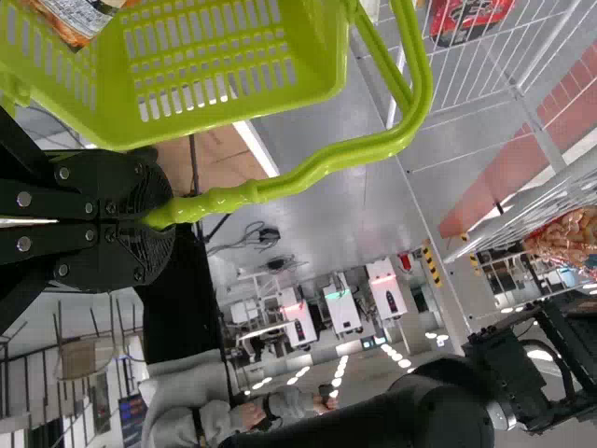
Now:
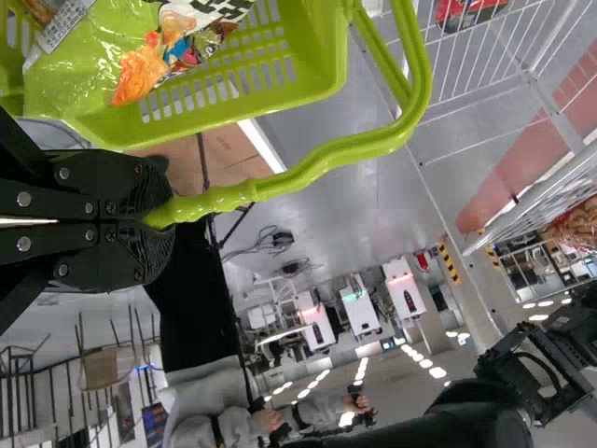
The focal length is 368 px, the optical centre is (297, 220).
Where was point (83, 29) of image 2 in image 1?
moved
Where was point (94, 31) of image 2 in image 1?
moved
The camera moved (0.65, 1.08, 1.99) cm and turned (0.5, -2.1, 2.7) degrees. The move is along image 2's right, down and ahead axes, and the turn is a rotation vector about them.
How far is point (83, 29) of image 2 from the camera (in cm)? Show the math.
In image 1: it moved, so can't triangulate
Depth: about 23.7 cm
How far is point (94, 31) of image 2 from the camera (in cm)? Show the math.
In image 1: it moved, so can't triangulate
Depth: about 24.0 cm
